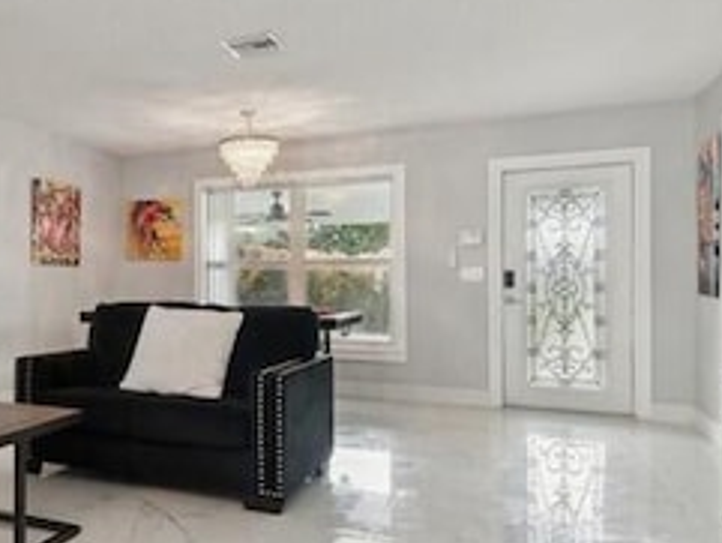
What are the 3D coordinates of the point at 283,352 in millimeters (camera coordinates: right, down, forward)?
(-401, 391, 3813)

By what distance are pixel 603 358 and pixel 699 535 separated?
2.95 metres

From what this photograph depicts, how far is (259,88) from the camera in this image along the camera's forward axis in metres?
4.99

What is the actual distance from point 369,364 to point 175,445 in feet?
11.0

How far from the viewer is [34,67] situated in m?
4.22

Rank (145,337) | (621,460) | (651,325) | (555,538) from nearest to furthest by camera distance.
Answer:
(555,538), (145,337), (621,460), (651,325)

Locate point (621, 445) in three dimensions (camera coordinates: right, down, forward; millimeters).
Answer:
(1402, 1021, 5120)

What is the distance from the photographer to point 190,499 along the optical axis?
3352mm

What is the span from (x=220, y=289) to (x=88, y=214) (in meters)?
1.35

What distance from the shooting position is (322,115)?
5.82 metres

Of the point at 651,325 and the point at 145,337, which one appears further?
the point at 651,325

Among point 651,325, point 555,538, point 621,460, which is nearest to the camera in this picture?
point 555,538

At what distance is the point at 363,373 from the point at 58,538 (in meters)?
4.13

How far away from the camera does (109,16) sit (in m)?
3.52

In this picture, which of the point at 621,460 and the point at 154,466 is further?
the point at 621,460

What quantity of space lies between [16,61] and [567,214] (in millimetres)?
4079

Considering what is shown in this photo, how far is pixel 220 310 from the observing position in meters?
3.96

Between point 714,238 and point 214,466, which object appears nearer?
point 214,466

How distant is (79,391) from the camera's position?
3.54m

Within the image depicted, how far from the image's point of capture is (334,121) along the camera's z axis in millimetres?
6046

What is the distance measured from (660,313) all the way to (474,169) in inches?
63.0

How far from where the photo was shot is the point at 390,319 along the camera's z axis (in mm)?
6634

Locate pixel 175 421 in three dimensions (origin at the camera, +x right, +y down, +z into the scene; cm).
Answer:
(-83, 66, 338)
